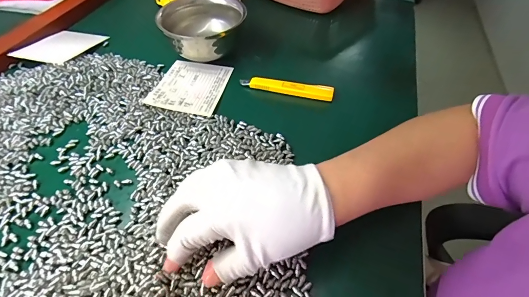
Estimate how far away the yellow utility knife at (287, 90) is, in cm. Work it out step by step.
Opposite edges: (239, 81), (333, 94)
Physical size across the line of sight: about 13.0 cm
Size in pixels = sqrt((333 - 239)^2 + (94 - 81)^2) = 95 px
Focal length: about 310 px
Depth = focal length * physical size / size in pixels = 310 * 13.0 / 95 = 42.4 cm
